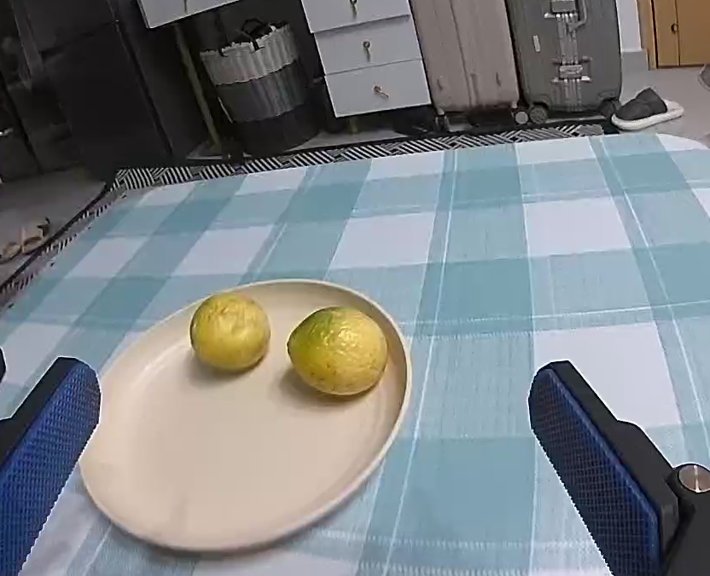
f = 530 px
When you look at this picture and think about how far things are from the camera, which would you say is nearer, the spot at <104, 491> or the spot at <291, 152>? The spot at <104, 491>
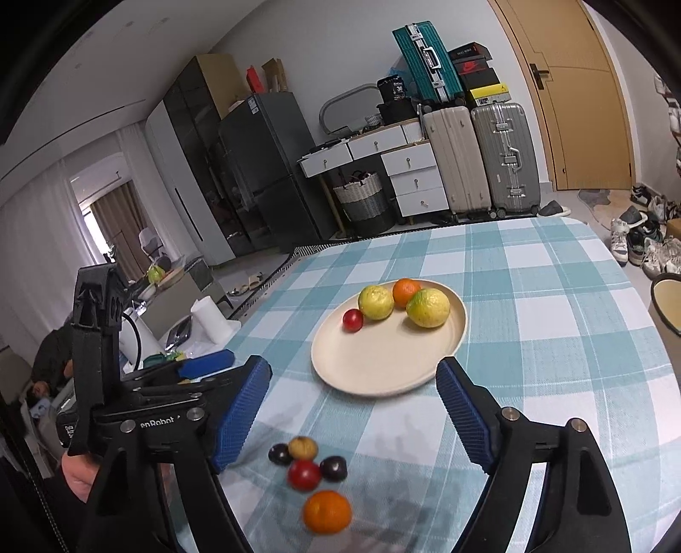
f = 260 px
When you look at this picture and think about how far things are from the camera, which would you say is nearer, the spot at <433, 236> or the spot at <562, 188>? The spot at <433, 236>
